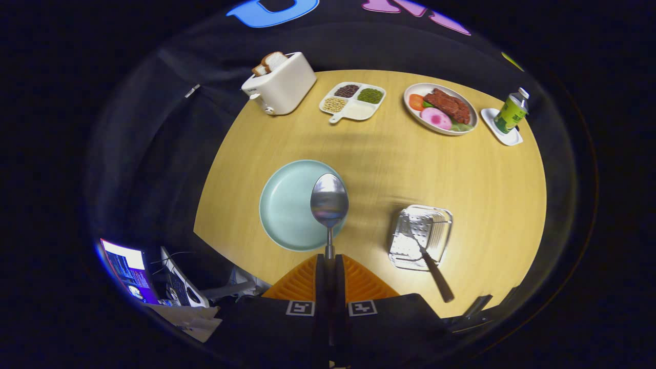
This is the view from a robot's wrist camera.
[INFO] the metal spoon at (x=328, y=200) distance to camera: 6.0 in
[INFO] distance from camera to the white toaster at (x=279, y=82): 13.4 in
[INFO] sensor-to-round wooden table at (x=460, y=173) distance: 10.8 in
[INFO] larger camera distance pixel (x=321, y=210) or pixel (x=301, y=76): pixel (x=301, y=76)
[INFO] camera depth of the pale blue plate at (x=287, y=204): 14.1 in
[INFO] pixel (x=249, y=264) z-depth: 14.1 in
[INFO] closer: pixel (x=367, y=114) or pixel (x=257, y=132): pixel (x=367, y=114)
